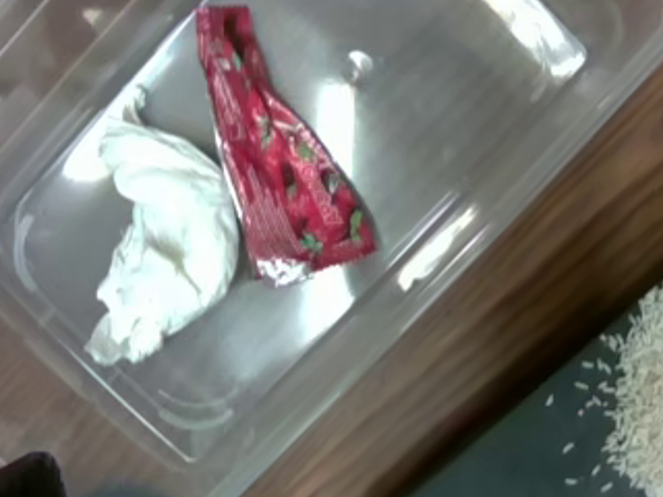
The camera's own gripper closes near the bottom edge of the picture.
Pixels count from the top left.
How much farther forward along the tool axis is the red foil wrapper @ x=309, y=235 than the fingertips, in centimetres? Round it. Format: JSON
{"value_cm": 22}
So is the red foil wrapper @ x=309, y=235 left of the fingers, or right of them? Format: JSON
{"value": "left"}
